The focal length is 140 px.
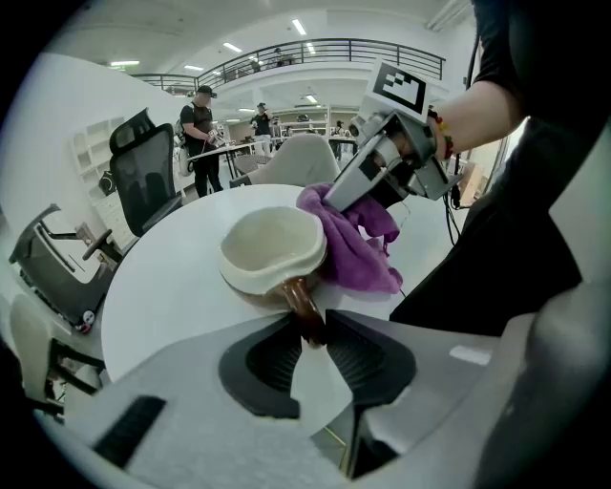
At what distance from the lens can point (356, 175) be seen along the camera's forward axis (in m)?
0.144

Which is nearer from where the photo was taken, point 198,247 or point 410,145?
point 410,145

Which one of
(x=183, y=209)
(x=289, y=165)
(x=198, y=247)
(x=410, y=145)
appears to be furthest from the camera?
(x=289, y=165)

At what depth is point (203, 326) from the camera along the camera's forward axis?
0.408 ft

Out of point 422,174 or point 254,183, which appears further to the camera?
point 254,183

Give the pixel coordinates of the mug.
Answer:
(272, 250)

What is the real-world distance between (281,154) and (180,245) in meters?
0.626

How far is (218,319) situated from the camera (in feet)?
0.436

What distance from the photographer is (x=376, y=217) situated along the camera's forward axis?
166 mm

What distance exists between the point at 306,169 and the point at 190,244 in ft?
2.015

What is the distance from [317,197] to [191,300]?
20.1 centimetres

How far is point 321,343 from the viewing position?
9.2cm

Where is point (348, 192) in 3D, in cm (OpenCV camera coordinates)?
(4.5, -5.6, 15.4)

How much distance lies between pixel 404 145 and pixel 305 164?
61.3 centimetres

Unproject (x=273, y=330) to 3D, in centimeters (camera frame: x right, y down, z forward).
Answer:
(-2.0, 4.9, 7.1)

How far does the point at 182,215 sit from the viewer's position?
0.286 meters

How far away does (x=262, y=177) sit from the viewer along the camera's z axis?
0.681 metres

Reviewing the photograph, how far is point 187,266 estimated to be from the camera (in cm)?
18.1
